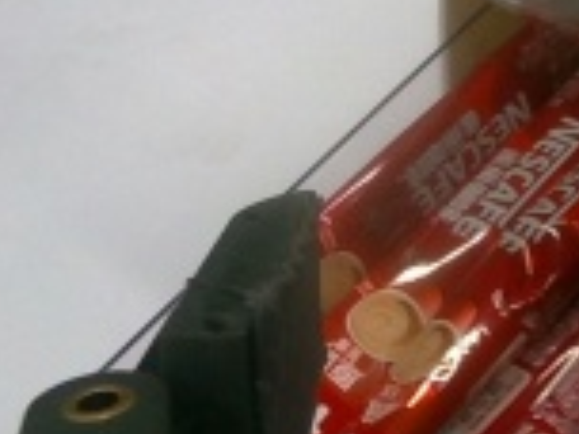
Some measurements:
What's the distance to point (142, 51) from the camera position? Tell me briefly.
Approximately 14 inches.

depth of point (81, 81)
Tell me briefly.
Approximately 14 inches.

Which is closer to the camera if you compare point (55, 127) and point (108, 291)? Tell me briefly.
Pretty sure it's point (108, 291).

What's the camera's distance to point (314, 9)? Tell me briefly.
About 14 inches from the camera.

